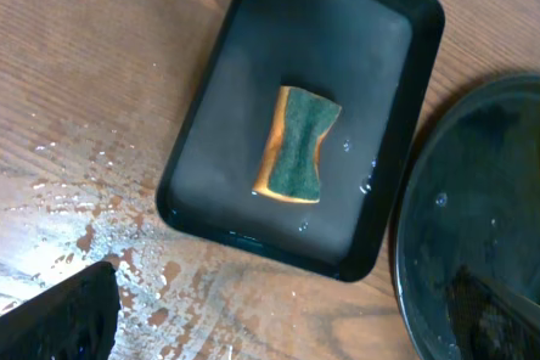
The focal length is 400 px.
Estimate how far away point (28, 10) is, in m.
0.297
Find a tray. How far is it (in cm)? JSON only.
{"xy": [333, 24], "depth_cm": 37.1}
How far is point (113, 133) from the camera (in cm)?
31.0
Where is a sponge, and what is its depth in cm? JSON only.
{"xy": [307, 113], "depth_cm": 32.7}
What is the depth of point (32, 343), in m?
0.064
